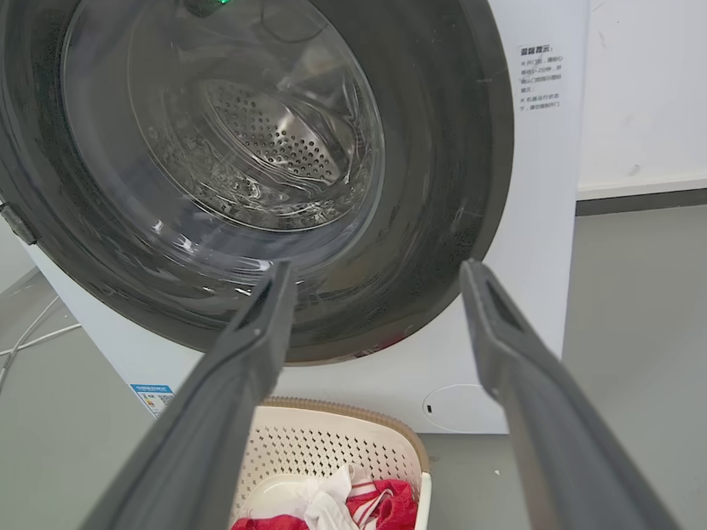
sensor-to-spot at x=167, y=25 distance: 35.8 centimetres
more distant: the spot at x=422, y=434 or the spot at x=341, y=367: the spot at x=422, y=434
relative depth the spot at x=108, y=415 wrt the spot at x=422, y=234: 46.9 centimetres
